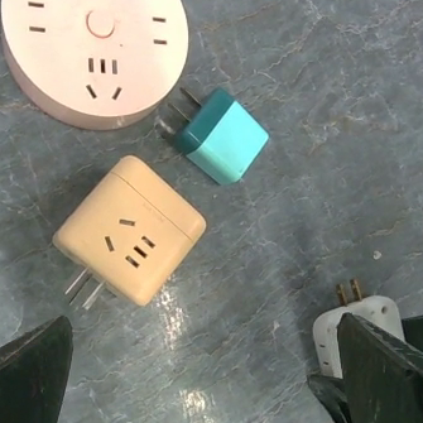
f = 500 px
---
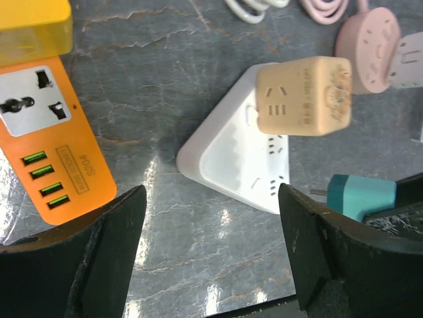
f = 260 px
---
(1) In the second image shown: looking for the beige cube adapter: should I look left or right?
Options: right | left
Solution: right
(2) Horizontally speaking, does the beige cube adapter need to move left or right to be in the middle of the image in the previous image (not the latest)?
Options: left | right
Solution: right
